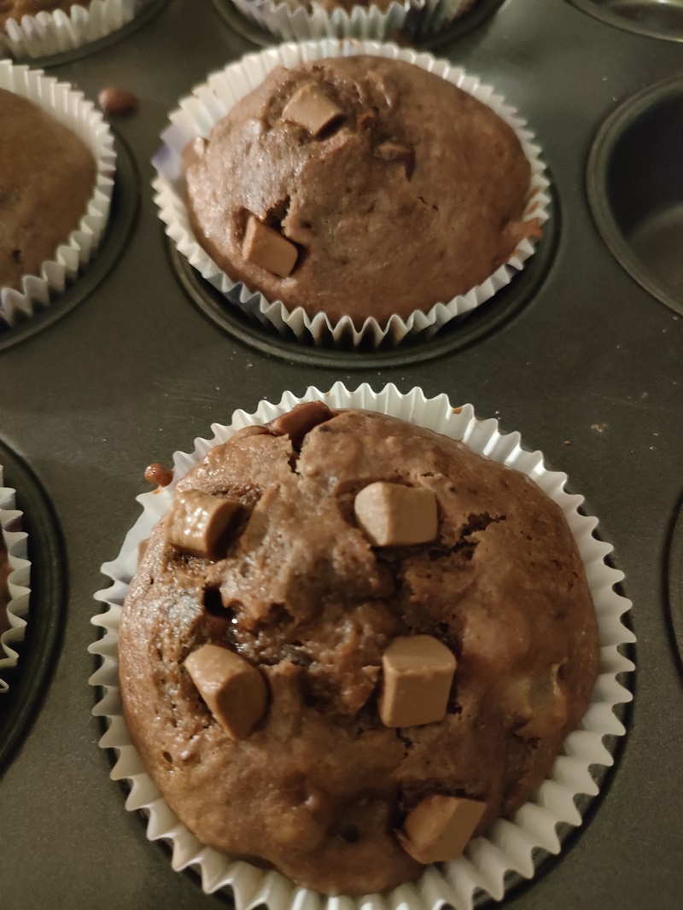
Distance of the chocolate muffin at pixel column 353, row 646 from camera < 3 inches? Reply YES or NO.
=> NO
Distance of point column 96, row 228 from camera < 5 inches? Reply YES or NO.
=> NO
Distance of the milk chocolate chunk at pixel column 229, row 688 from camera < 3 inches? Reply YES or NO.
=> NO
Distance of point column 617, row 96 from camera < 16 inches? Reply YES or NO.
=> YES
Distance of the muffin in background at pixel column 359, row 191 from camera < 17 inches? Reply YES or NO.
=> YES
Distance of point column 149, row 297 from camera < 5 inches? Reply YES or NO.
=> NO
